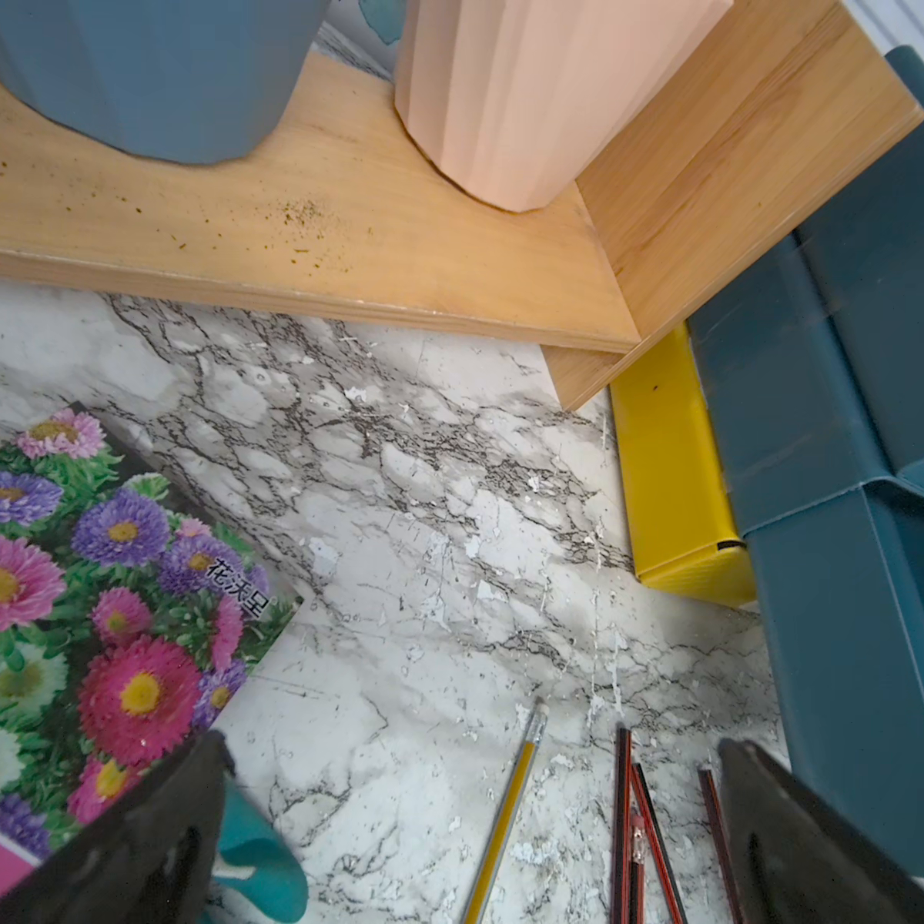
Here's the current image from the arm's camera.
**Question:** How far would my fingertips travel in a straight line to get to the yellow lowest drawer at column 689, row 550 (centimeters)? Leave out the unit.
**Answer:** 23.3

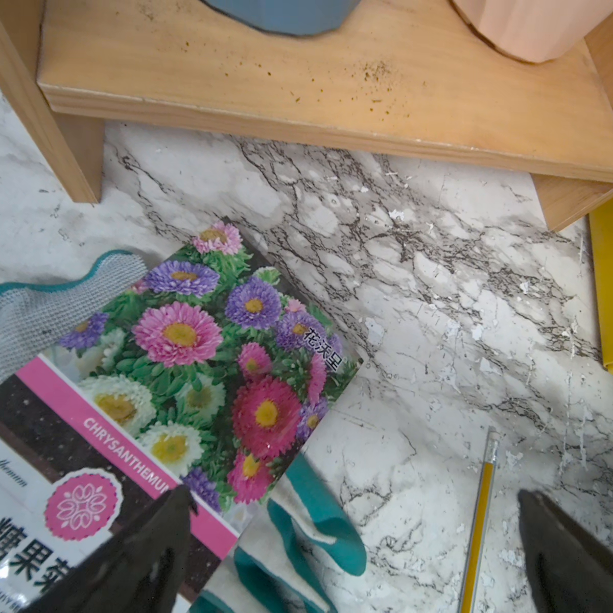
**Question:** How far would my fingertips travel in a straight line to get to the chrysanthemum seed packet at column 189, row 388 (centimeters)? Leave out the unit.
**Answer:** 10.0

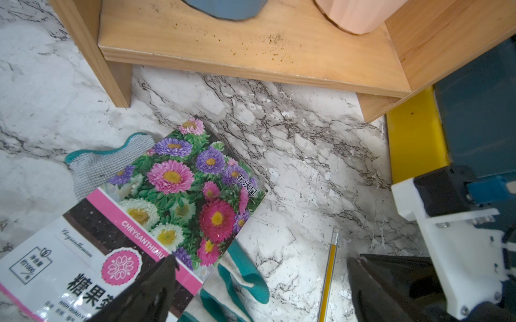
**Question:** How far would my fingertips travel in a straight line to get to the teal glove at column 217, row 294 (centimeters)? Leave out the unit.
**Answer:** 8.3

